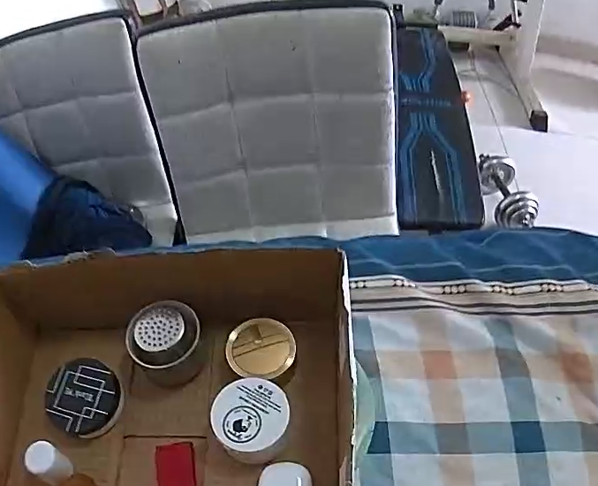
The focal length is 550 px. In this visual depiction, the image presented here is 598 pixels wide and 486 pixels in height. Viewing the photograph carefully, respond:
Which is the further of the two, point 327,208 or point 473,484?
point 327,208

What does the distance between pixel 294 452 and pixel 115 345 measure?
21.3 cm

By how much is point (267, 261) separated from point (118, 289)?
0.144m

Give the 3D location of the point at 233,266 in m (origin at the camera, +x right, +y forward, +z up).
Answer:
(-0.056, 0.467, -0.020)

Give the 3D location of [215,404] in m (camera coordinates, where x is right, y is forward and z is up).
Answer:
(-0.070, 0.434, -0.133)

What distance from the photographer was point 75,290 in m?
0.487

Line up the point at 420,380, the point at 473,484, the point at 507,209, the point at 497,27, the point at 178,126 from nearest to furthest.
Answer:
the point at 473,484
the point at 420,380
the point at 178,126
the point at 507,209
the point at 497,27

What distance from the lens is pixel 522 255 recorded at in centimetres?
54.0

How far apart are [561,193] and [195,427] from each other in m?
1.556

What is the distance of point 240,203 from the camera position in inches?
38.78

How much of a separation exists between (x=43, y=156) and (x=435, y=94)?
1.183 meters

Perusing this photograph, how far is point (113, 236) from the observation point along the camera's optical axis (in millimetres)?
974

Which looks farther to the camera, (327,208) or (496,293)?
(327,208)

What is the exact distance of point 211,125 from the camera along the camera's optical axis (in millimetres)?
873

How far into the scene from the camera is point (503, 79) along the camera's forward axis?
81.35 inches

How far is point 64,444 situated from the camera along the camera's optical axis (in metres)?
0.454

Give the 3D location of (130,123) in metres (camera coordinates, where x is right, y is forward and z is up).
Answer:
(-0.297, 0.950, 0.231)

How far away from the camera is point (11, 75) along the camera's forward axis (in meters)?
0.885

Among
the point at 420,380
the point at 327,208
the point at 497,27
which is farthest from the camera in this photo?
the point at 497,27

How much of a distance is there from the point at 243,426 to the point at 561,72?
89.80 inches

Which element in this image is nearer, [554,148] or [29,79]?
[29,79]

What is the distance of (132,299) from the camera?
49.9 centimetres

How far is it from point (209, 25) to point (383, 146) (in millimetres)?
342
